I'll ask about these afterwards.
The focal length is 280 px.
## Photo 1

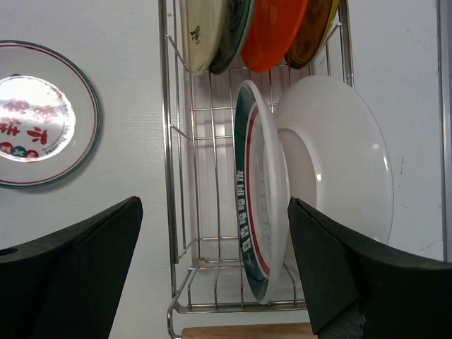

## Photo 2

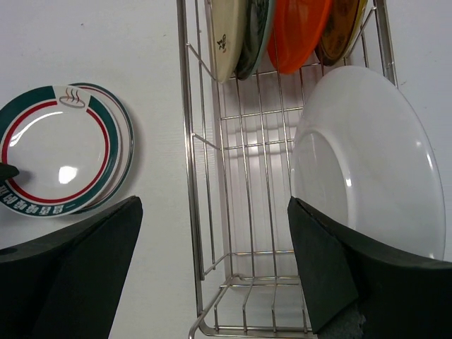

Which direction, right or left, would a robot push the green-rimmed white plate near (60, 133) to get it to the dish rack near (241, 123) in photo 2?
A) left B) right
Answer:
B
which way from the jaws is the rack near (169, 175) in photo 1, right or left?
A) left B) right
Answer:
A
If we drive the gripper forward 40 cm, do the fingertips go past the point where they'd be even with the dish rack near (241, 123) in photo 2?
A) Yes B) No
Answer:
A
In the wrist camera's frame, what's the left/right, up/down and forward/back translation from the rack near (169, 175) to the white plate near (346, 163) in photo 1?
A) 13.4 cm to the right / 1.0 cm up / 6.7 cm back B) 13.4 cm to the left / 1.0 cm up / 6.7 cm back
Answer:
A
